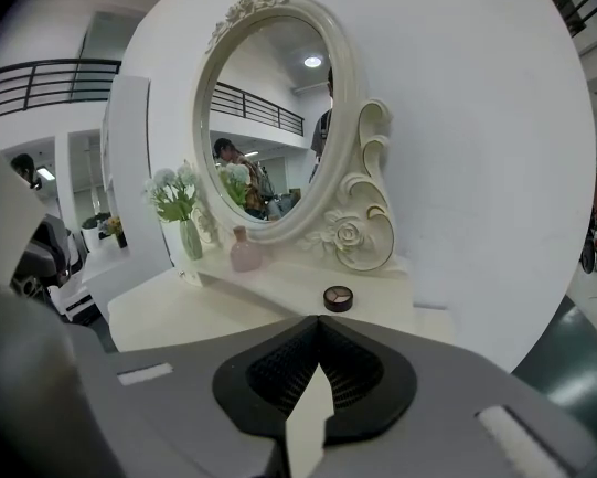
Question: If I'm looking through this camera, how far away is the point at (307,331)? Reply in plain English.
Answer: Maybe 9.8 centimeters.

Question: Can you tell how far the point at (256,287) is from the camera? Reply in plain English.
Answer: The point at (256,287) sits about 34.5 centimeters away.

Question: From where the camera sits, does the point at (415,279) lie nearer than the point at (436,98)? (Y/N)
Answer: N

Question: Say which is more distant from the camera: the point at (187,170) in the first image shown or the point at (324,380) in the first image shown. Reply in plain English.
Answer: The point at (187,170) in the first image shown is further away.

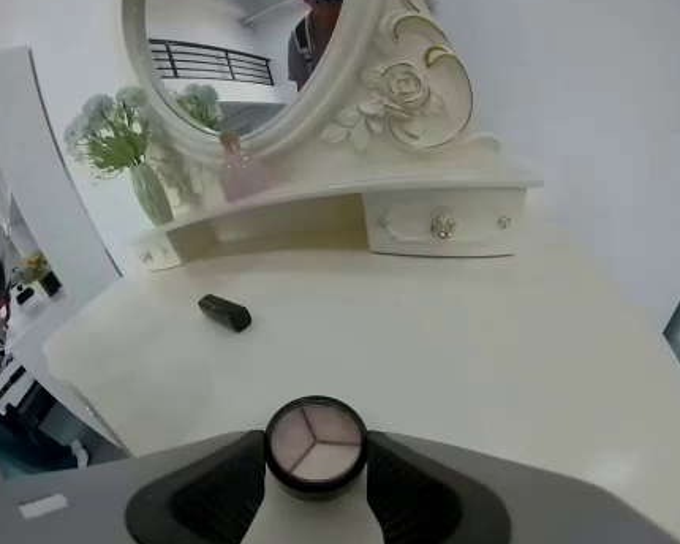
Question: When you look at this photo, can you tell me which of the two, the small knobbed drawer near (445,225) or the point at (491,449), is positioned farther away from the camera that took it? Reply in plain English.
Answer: The small knobbed drawer near (445,225) is more distant.

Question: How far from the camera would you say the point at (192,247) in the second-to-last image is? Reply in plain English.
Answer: The point at (192,247) in the second-to-last image sits about 48.5 centimeters away.

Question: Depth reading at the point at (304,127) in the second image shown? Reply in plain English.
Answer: 34.2 centimeters.

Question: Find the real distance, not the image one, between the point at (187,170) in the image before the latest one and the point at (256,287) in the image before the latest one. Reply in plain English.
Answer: It comes to 37.2 centimeters.

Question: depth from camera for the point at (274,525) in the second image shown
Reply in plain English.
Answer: Its depth is about 7.2 centimeters.

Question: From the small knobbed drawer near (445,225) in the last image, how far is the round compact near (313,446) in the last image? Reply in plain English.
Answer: Around 23.1 centimeters, point to point.

